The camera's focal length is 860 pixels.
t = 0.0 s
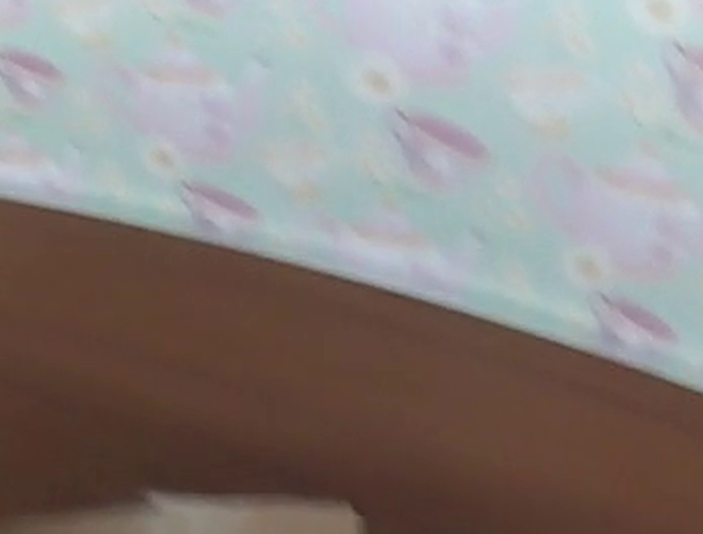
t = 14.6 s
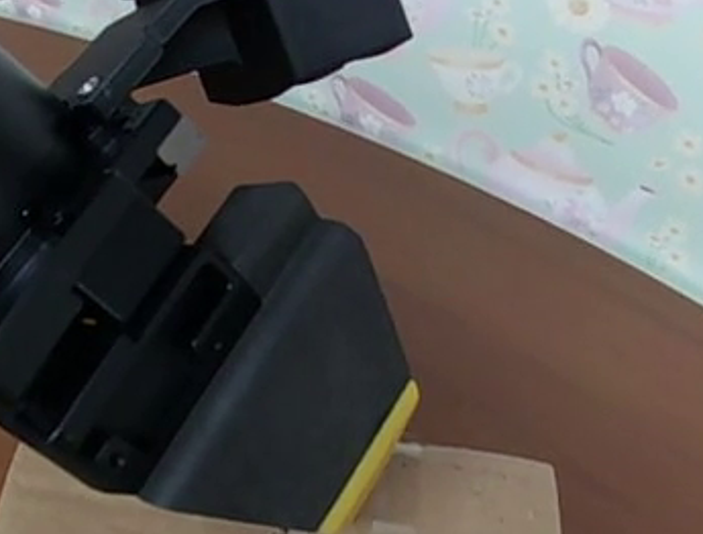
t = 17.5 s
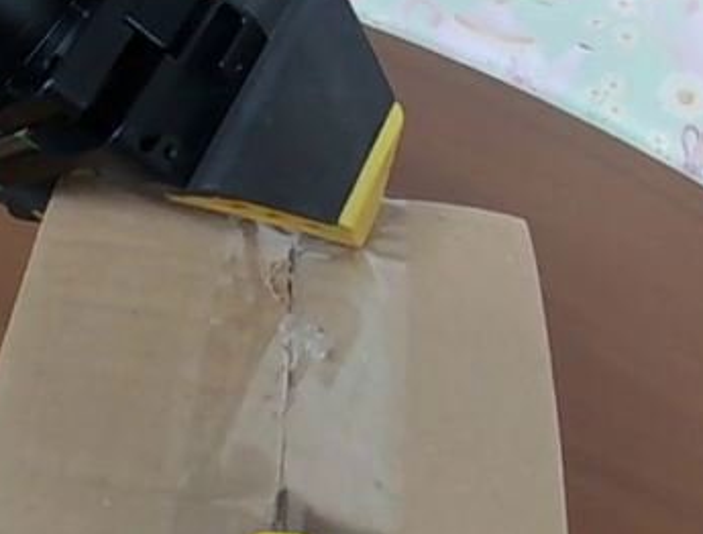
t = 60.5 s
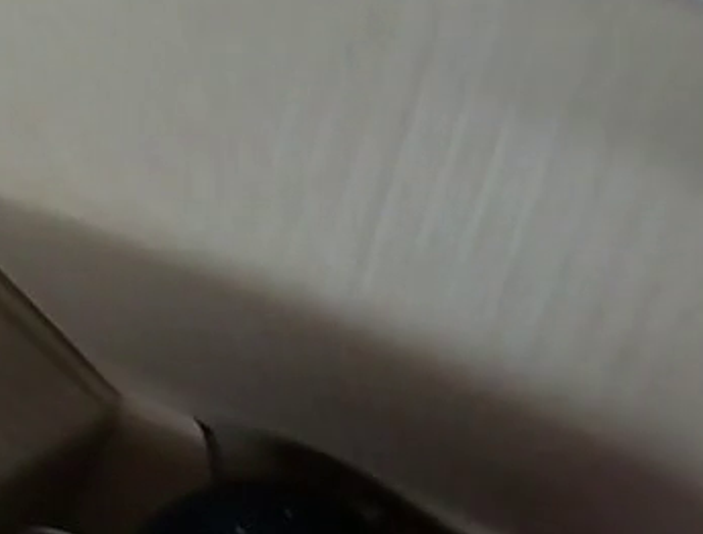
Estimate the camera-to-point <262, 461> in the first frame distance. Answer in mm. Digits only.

484

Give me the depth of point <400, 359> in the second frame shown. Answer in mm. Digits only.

167

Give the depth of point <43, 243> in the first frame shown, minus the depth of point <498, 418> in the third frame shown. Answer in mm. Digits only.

440

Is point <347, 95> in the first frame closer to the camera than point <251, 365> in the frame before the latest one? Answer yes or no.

no

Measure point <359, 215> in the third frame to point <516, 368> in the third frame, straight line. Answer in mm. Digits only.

49

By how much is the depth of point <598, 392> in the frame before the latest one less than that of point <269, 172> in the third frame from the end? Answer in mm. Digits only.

123

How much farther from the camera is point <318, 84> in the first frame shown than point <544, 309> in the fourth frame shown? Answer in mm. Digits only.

445

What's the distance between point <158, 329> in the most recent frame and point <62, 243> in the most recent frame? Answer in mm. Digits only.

38

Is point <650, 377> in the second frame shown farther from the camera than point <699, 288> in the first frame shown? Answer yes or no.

no

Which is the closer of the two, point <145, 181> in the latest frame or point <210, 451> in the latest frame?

point <145, 181> in the latest frame

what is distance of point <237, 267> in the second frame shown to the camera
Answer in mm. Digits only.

150

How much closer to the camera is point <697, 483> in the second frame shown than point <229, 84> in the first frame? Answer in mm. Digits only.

168

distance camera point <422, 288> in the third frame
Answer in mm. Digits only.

206

